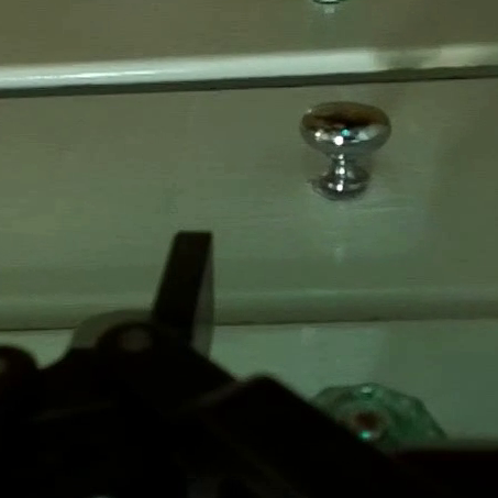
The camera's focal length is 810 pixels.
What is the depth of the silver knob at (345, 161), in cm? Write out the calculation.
Actual size ≈ 3.3 cm
Edge pixels: (345, 102), (345, 198)
Size in the image = 198 − 102 = 96 px
Distance = focal length × actual size ÷ size in the image = 810 × 3.3 ÷ 96 = 27.8 cm
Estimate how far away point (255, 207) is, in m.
0.28
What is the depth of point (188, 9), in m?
0.44
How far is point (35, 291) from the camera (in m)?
0.24
